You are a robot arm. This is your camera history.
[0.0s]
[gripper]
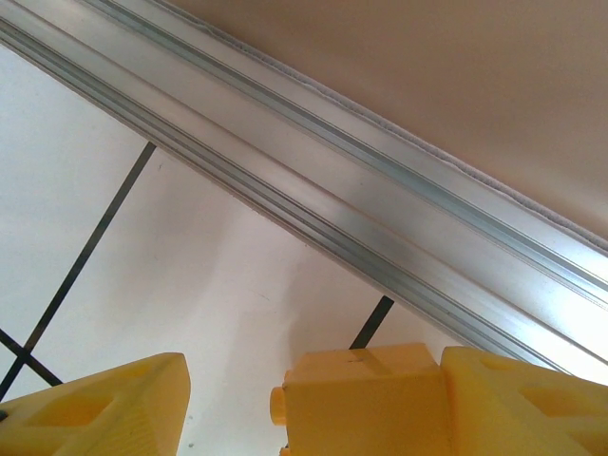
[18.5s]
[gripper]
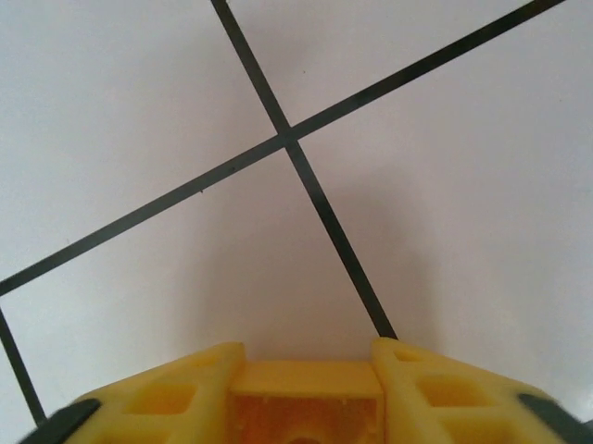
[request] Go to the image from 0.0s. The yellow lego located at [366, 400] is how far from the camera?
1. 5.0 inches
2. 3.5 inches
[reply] 2
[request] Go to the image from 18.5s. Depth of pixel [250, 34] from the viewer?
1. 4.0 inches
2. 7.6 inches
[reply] 1
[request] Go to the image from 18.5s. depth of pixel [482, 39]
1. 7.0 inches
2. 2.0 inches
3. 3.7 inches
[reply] 3
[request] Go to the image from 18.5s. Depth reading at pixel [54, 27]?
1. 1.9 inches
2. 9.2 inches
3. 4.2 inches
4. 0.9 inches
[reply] 3
